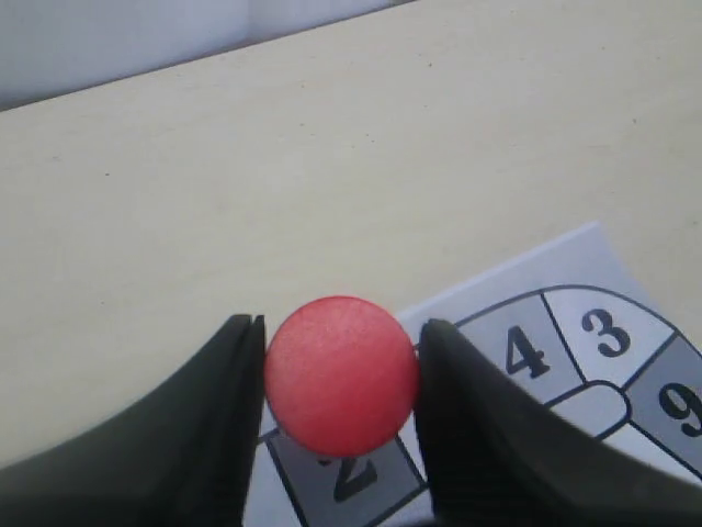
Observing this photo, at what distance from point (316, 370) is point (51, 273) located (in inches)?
7.24

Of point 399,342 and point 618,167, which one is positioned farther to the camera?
point 618,167

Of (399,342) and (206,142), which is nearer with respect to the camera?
(399,342)

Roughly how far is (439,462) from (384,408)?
1.8 centimetres

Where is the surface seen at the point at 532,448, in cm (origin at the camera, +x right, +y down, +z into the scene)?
(2.3, 2.6, 6.8)

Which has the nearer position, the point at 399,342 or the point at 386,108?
the point at 399,342

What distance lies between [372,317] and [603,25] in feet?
1.20

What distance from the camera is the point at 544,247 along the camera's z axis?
10.85 inches

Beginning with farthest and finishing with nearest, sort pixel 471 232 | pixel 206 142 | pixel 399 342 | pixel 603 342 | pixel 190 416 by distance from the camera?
pixel 206 142
pixel 471 232
pixel 603 342
pixel 399 342
pixel 190 416

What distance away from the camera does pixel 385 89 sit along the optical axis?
33.7cm

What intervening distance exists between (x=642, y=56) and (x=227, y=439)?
395mm

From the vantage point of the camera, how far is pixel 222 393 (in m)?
0.08

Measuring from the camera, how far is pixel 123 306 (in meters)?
0.24

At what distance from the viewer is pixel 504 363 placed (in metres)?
0.24

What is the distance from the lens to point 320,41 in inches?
14.14

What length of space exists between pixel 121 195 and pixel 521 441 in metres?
0.25

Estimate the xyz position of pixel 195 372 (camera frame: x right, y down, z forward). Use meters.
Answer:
(-0.025, 0.022, 0.089)

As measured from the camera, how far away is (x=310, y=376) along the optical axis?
114 millimetres

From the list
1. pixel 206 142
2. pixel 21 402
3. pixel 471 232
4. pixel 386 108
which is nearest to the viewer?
pixel 21 402

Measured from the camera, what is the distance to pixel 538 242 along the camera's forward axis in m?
0.28

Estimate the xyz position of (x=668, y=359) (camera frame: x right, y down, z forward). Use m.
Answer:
(0.145, 0.055, 0.247)

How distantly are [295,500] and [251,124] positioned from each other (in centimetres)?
19.8

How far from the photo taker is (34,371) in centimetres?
22.1
